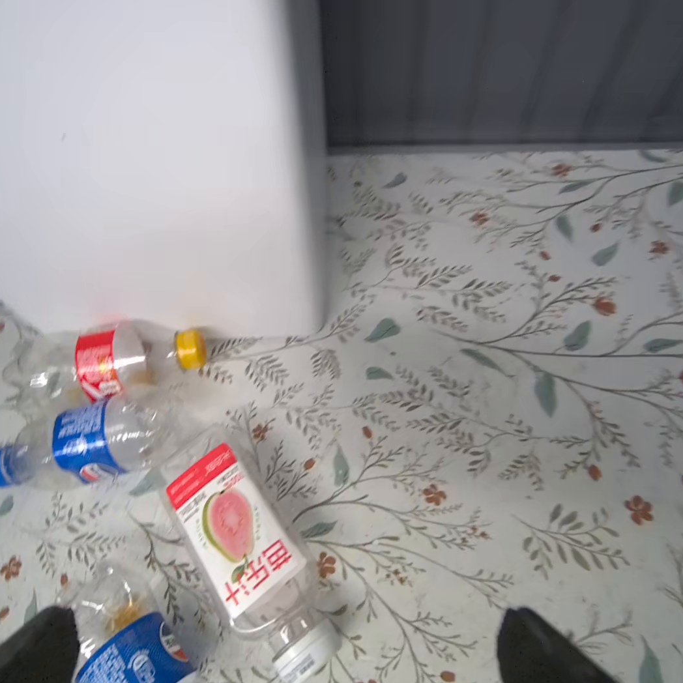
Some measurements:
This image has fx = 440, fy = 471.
1. Please, the length of the white label at (252, 558)?
about 3.6 inches
2. Estimate the distance between the camera and the white label at (252, 558).
about 10.5 inches
3. Am I right that the white label at (252, 558) is wider than 1 inch? (Y/N)
Y
